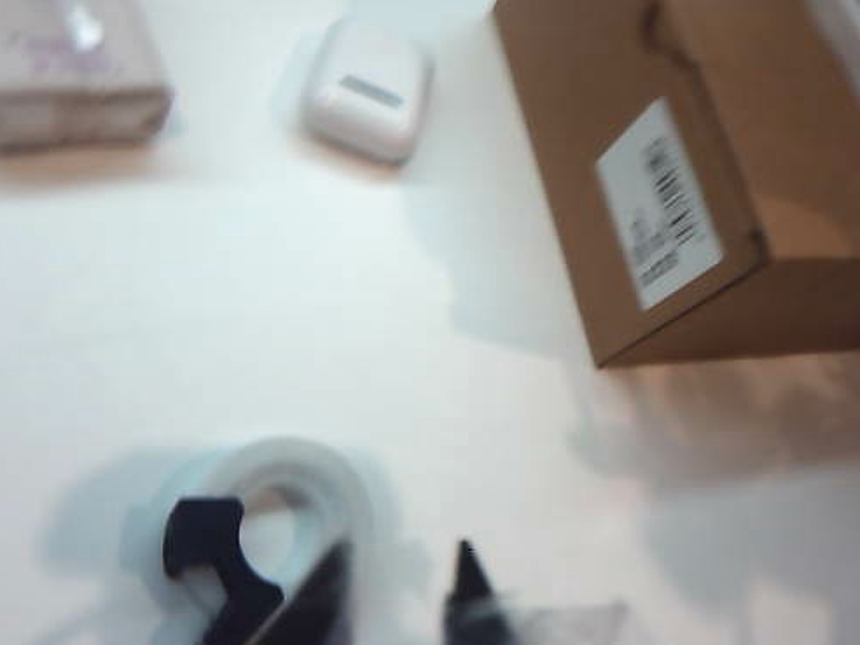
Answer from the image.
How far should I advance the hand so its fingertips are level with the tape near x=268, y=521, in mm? 92mm along the approach axis.
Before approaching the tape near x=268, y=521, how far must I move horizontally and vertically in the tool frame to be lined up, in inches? It's 2.0in left and 3.7in down.
